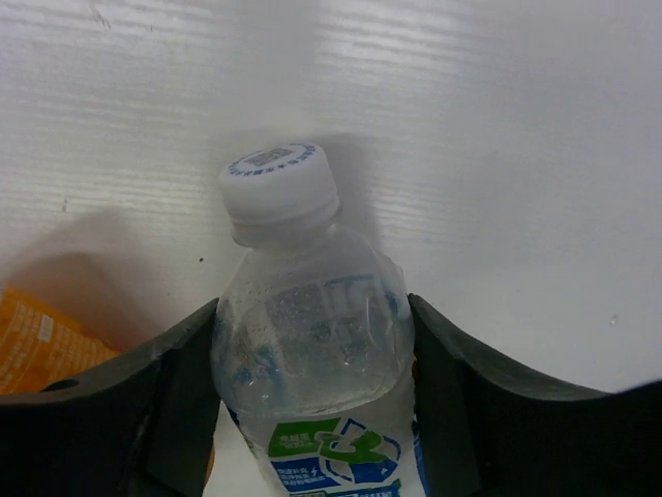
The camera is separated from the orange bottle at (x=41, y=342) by 12.6 centimetres.
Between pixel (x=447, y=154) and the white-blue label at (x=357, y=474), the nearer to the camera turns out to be the white-blue label at (x=357, y=474).
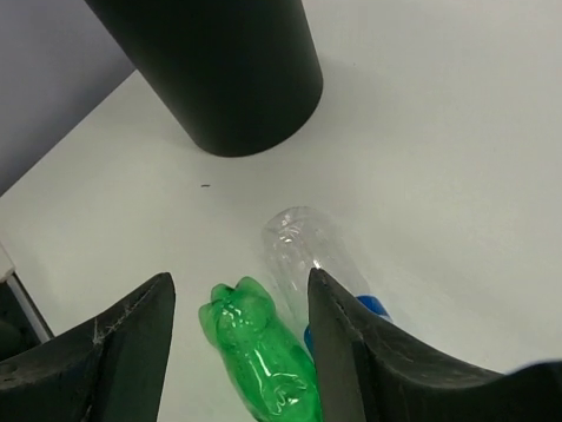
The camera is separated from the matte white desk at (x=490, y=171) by 41.4 centimetres.
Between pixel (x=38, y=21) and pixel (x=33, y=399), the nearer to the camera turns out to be pixel (x=33, y=399).
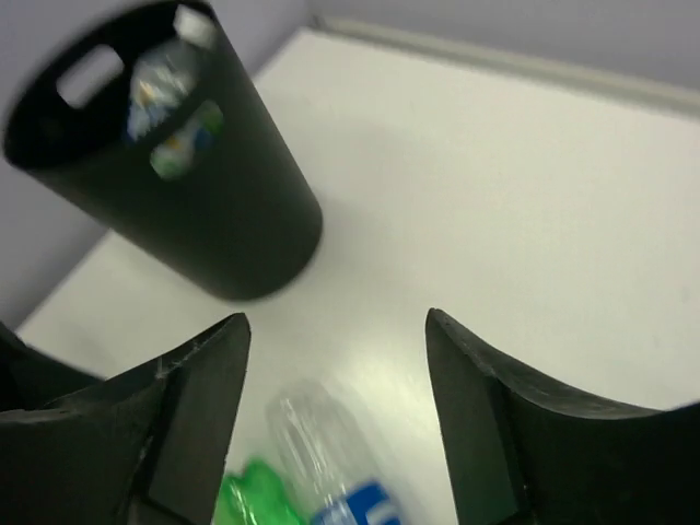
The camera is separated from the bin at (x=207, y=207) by 34.7 centimetres.
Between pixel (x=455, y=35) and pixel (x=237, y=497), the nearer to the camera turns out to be pixel (x=237, y=497).
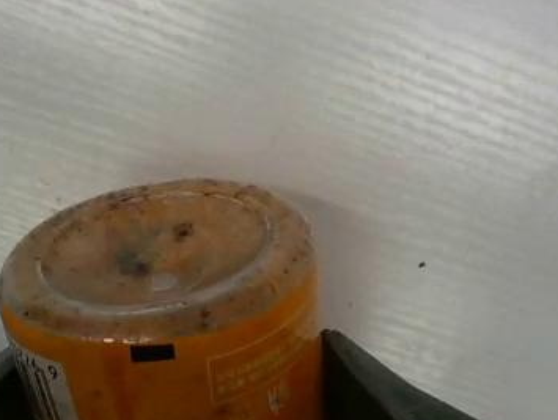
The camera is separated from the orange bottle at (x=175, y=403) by 10.6 centimetres.
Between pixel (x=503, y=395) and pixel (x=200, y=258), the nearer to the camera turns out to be pixel (x=200, y=258).
